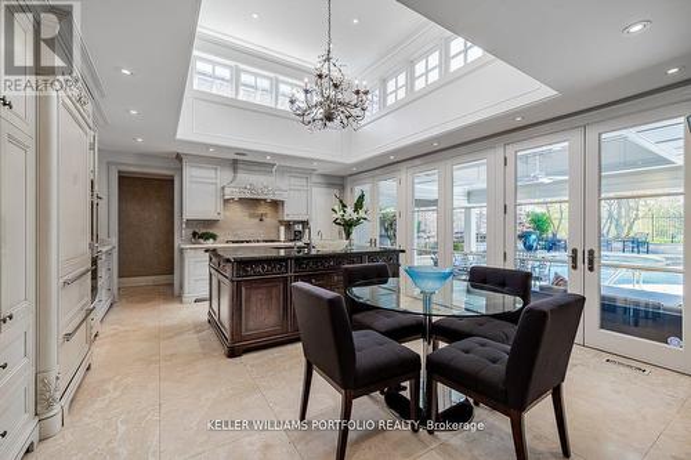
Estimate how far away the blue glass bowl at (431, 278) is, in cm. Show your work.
Edges: (404, 270), (453, 271)
True size: about 35.3 cm
Apparent size = sqrt((453 - 404)^2 + (271 - 270)^2) = 49 px
Focal length: about 310 px
Depth = focal length * true size / apparent size = 310 * 35.3 / 49 = 223.3 cm
